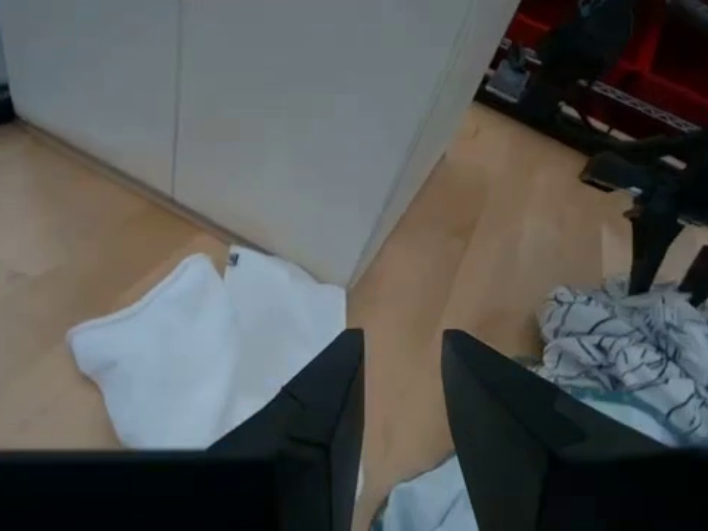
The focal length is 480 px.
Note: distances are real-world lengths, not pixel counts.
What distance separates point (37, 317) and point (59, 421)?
6.1cm

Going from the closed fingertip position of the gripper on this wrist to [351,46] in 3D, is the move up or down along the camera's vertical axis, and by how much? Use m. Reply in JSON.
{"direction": "up", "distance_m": 0.117}

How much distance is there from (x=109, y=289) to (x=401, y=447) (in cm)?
18.4

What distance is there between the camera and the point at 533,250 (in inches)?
17.20

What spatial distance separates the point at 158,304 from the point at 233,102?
0.366 feet

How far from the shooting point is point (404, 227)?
0.399m

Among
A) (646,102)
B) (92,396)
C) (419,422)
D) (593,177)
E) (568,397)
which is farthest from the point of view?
(646,102)

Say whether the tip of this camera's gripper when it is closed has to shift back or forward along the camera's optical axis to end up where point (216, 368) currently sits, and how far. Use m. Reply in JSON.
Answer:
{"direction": "forward", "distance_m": 0.112}

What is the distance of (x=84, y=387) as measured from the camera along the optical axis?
227mm

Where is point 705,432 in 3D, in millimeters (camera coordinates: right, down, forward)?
(186, 89, 246)

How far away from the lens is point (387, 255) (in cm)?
36.6

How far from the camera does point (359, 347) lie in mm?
93

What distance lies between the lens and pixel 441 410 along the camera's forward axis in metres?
0.279

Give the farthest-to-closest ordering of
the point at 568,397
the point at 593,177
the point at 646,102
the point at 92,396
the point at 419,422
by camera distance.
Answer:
the point at 646,102 → the point at 593,177 → the point at 419,422 → the point at 92,396 → the point at 568,397

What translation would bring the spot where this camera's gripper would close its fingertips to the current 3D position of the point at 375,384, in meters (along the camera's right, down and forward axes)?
(0.001, 0.049, 0.169)

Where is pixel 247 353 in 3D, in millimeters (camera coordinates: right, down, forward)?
(-56, 46, 251)

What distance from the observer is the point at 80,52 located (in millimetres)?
270

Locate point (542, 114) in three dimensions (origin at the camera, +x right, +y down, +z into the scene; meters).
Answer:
(0.269, -0.216, 0.677)

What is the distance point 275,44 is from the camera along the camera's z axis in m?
0.225

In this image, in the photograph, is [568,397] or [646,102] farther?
[646,102]

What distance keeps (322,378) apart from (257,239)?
0.788 ft

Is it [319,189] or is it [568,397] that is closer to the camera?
[568,397]

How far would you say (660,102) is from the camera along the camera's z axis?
1.766 m

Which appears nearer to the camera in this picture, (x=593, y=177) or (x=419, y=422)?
(x=419, y=422)

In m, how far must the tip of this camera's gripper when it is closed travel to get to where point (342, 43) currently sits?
0.159

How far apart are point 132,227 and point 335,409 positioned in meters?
0.280
